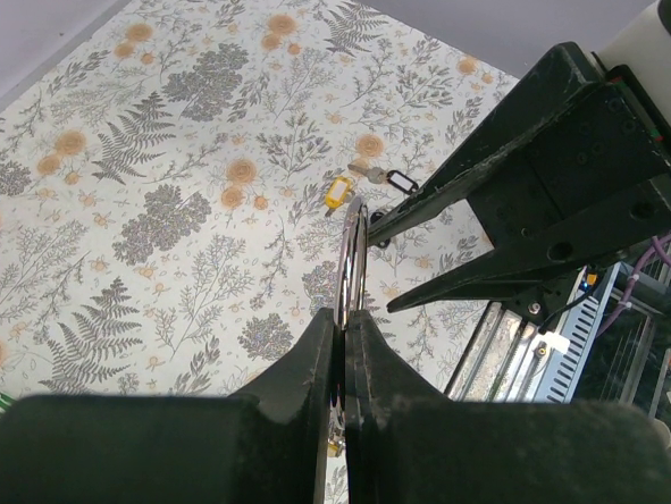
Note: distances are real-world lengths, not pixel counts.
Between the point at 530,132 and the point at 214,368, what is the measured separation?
43.0 centimetres

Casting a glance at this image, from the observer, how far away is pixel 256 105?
2.126 ft

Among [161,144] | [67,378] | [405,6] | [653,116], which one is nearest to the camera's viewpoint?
[653,116]

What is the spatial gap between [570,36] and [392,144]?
32.3cm

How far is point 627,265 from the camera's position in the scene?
0.577 meters

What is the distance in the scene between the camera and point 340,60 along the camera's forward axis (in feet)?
2.263

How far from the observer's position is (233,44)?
0.692 meters

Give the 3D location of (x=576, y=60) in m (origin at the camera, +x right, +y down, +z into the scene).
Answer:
(0.091, -0.072, 0.164)

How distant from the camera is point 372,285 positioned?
0.548 meters

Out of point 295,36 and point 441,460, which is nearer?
point 441,460

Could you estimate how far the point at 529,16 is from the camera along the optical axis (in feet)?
2.179

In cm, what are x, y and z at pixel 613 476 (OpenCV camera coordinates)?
(1.9, 1.5, 2.9)

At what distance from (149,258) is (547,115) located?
496 millimetres

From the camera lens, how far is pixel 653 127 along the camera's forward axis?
16.2cm

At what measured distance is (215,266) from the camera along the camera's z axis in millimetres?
550

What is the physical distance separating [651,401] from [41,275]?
135.3 centimetres

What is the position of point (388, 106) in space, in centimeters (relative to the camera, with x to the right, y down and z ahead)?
(8.0, -21.7, 65.9)

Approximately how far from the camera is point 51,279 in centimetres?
53.4

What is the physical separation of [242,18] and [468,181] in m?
0.649

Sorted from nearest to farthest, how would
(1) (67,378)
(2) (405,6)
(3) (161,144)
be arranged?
(1) (67,378), (3) (161,144), (2) (405,6)

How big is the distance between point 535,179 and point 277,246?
1.303 ft

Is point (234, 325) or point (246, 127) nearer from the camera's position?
point (234, 325)

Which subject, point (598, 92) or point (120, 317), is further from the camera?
point (120, 317)
